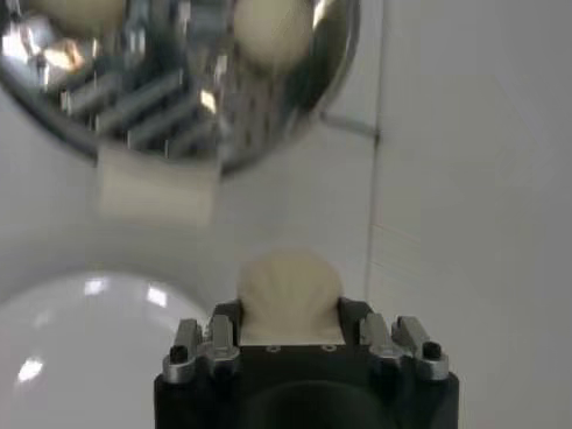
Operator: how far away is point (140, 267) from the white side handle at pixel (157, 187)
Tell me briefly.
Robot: Going straight from the white side handle at pixel (157, 187) to point (140, 267) covers 20.5 centimeters.
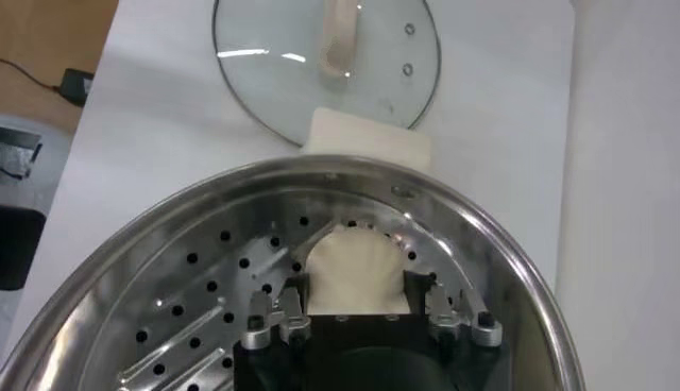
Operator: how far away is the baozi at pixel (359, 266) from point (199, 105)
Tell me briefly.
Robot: Going straight from point (199, 105) to the baozi at pixel (359, 266) covers 27.8 centimeters.
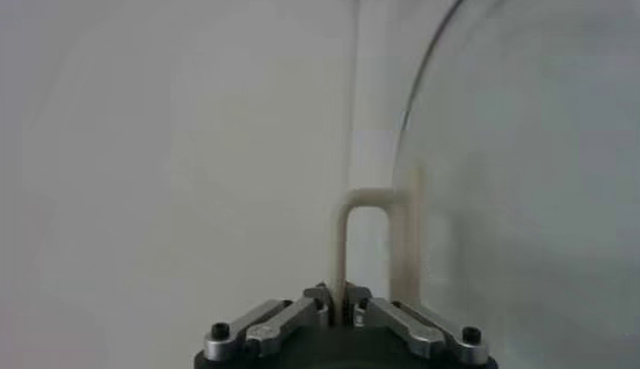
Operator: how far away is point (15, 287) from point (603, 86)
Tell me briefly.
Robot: Going straight from point (603, 86) to point (15, 287) covers 65.5 centimeters.
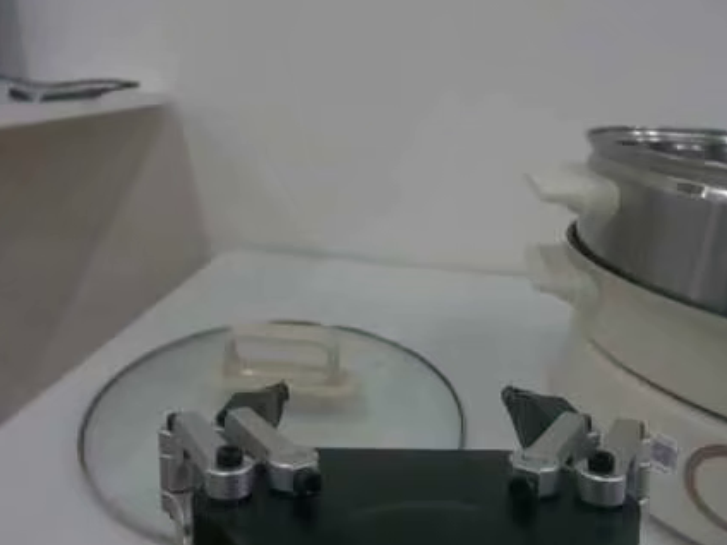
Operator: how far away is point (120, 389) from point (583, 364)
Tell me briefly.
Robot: Going straight from point (583, 364) to point (120, 389) covers 36.4 centimeters.
